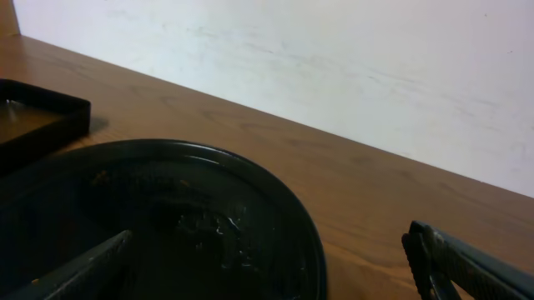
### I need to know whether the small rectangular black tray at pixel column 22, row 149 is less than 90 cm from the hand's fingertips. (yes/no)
Yes.

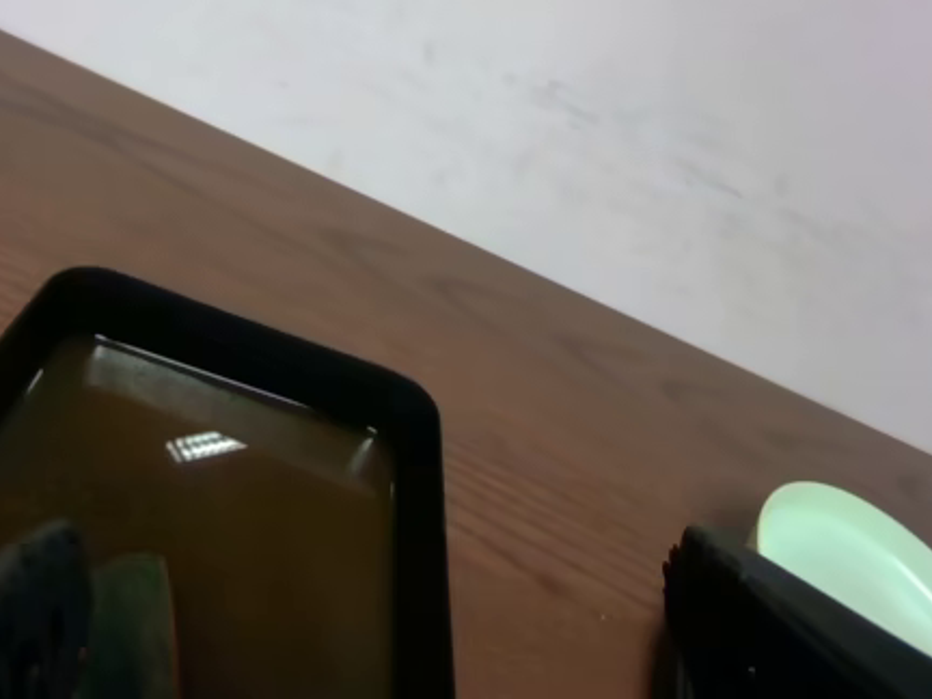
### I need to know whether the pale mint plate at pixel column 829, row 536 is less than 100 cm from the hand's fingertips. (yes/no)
Yes.

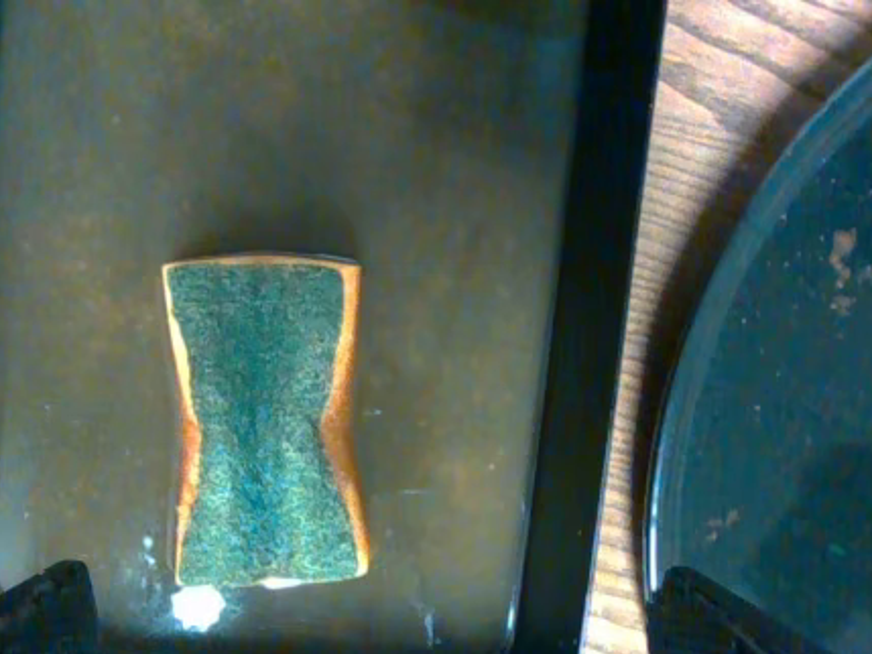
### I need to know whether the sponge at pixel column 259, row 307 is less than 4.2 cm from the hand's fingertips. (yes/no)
No.

